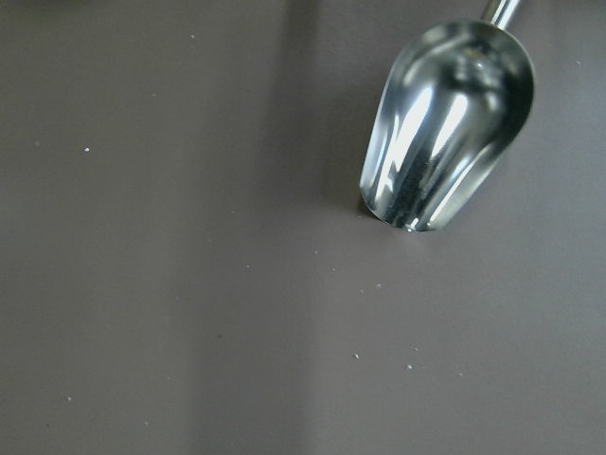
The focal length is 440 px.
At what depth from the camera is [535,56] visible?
33.3cm

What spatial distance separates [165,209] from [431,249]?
0.687 ft

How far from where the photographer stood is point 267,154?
0.344 metres

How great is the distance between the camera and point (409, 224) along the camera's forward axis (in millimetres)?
323

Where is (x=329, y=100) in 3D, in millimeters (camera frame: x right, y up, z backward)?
(19, 98, -343)

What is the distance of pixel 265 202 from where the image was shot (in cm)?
34.2

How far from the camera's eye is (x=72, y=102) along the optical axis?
0.358 m

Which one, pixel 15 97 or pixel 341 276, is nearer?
pixel 341 276

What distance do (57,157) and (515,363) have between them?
392 mm

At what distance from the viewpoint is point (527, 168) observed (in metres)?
0.329

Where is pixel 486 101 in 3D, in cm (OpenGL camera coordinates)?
(12.8, 8.7, -30.8)

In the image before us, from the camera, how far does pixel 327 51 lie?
0.345 m

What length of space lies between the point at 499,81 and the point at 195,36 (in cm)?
23.5

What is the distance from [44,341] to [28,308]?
2.9 cm

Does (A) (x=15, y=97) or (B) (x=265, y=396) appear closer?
(B) (x=265, y=396)

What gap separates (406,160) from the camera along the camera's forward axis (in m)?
0.316

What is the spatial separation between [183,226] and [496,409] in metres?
0.274

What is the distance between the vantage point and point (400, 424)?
326 mm

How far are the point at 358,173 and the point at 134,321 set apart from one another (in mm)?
210

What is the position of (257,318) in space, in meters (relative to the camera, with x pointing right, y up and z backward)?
(-0.036, -0.072, -0.338)
